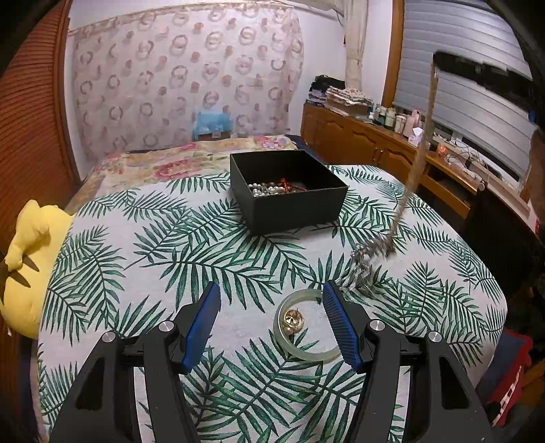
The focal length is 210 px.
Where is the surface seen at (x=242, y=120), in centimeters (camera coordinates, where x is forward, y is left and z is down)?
(188.5, 30.4, -112.7)

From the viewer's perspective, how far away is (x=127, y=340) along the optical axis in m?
0.063

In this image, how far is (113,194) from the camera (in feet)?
0.974

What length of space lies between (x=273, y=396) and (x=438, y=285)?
24.8 cm

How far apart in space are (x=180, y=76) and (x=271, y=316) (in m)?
2.085

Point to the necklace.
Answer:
(414,177)

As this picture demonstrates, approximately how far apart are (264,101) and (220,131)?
22.19 inches

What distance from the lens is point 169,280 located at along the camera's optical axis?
19.4cm

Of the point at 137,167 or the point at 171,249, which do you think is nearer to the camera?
the point at 171,249

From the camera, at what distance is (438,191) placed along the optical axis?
0.934m

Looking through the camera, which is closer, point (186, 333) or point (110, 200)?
point (186, 333)

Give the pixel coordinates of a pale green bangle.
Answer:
(300, 335)

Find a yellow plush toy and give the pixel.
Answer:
[23, 269]

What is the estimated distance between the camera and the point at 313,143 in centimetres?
204.6

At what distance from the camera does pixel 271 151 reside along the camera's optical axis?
319mm

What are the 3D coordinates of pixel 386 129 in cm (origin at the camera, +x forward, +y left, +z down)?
(136.6, -92.4, -83.1)

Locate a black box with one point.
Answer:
(289, 191)

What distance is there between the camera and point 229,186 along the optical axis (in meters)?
0.337

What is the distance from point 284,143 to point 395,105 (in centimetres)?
120.3

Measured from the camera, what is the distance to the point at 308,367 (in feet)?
0.475
